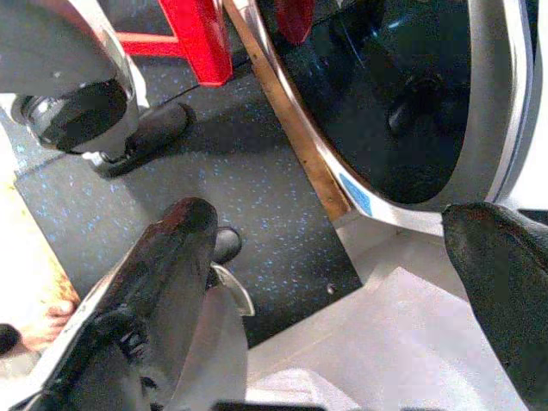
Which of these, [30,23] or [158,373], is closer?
[158,373]

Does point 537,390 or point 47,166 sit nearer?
point 537,390

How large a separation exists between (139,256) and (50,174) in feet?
2.350

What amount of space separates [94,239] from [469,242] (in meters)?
0.693

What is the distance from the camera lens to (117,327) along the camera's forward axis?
0.058 metres

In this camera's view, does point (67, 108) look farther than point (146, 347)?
Yes

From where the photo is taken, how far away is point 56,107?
27.2cm

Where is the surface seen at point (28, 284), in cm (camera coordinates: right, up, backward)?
(-47.7, -15.4, -67.5)

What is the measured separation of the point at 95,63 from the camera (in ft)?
0.799

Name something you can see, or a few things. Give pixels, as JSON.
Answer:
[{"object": "curved dark glass panel", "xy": [404, 95]}]

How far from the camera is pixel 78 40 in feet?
0.719

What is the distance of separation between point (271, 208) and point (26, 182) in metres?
0.471

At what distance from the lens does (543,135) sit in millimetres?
212

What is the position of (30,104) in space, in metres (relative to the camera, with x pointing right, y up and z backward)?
(-0.191, 0.079, -0.271)

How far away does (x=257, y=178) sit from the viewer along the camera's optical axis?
0.675 meters

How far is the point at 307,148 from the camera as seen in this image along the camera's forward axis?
750 mm

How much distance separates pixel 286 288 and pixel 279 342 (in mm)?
101

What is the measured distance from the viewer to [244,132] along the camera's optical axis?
0.673m
